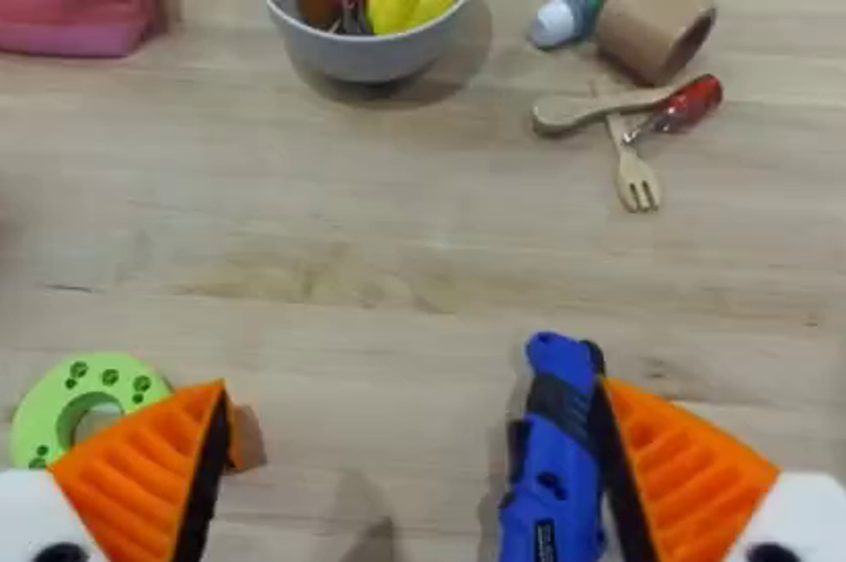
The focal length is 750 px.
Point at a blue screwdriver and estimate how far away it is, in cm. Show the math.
Position in the image: (551, 530)
Endpoints: (502, 530), (604, 540)
Apparent size = √((604 - 502)² + (540 - 530)²) = 102 px
Real size ≈ 5.0 cm
Distance from the camera = focal length × real size / apparent size = 750 × 5.0 / 102 = 36.8 cm
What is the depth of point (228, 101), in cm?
52.3
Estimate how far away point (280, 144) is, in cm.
50.8
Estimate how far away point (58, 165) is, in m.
0.503
